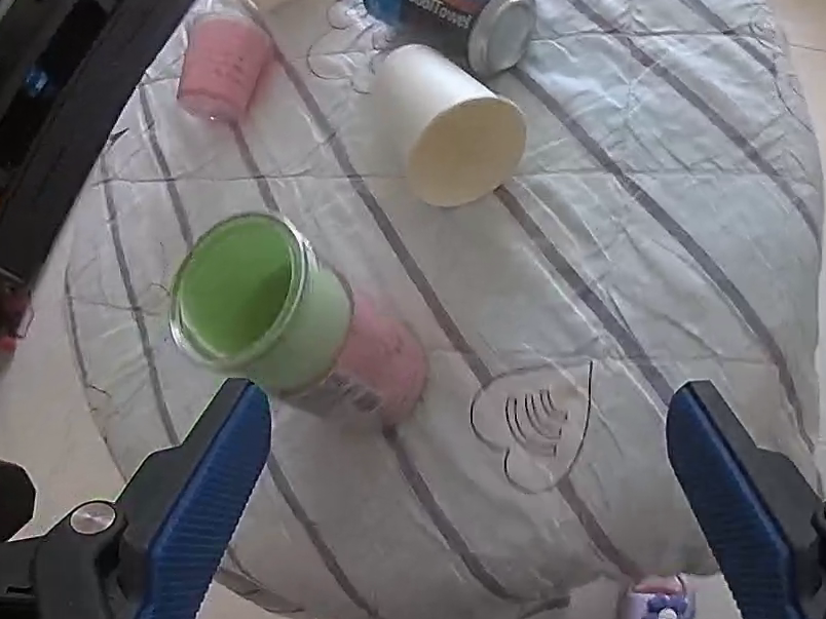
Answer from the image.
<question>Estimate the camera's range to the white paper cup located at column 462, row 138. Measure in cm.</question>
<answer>33.8 cm.</answer>
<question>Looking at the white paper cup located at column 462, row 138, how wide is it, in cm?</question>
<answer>6.0 cm.</answer>
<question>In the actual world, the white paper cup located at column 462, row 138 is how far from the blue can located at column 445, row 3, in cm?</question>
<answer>9.9 cm.</answer>
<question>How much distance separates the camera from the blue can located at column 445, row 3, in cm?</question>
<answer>37.7 cm.</answer>
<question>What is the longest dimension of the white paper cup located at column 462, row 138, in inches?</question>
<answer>3.9 in.</answer>
